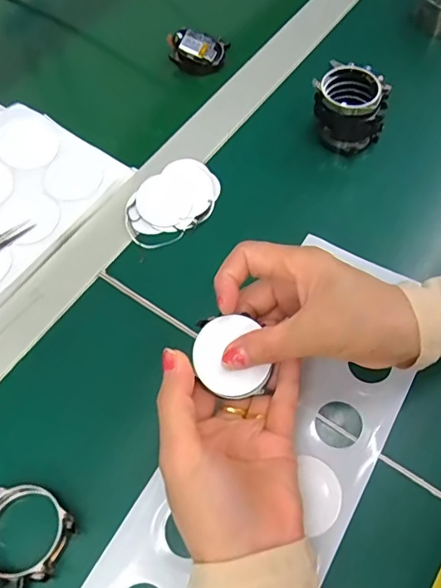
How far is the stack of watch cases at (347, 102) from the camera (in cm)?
37.4
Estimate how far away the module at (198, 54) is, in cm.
44.1
